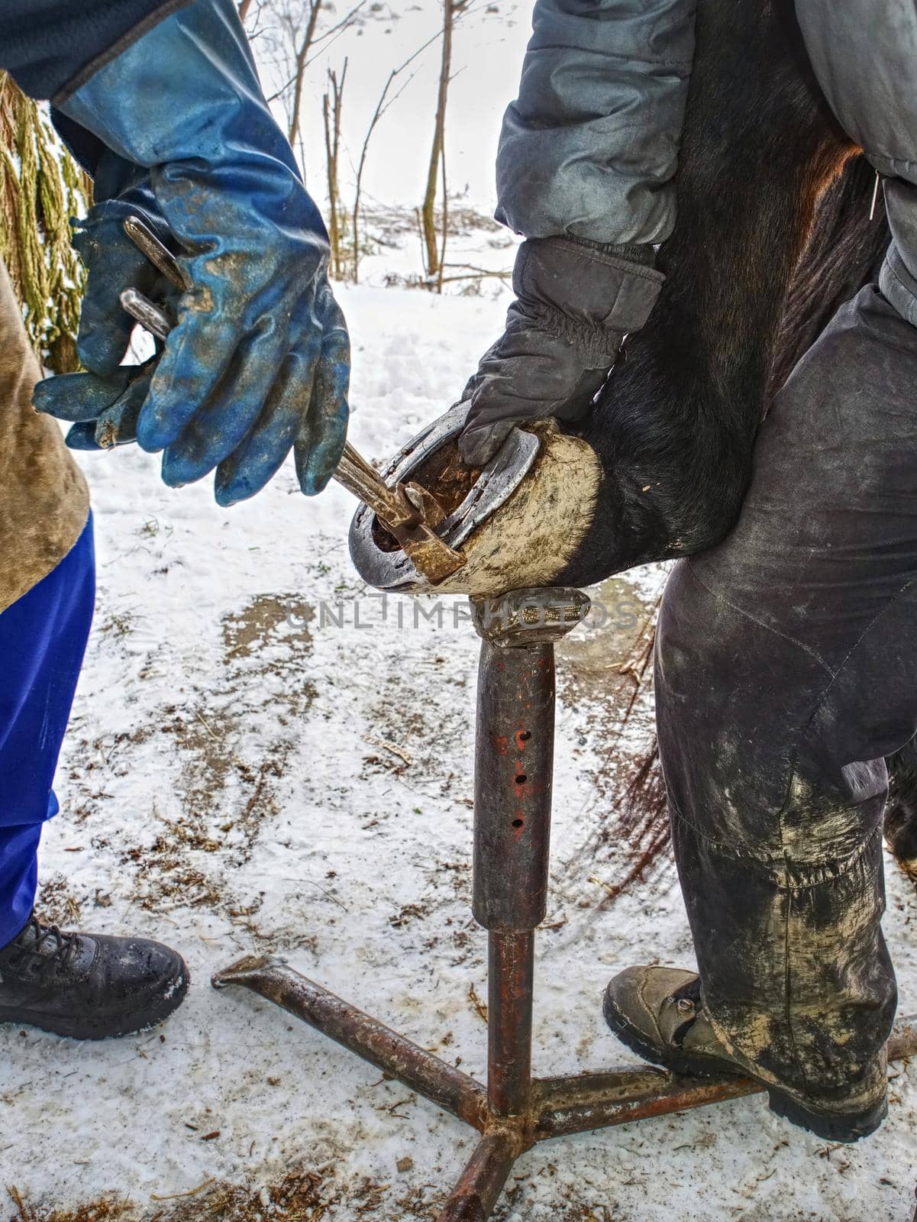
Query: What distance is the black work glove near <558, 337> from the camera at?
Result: 1.13 meters
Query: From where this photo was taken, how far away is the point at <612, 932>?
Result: 1.58 meters
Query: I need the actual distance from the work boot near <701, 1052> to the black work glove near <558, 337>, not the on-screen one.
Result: 0.68 meters
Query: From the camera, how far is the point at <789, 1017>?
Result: 1.21 meters
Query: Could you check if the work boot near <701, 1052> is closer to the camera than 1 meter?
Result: nope
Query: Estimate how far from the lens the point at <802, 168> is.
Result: 1.17 meters
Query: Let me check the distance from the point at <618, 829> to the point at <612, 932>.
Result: 0.18 meters
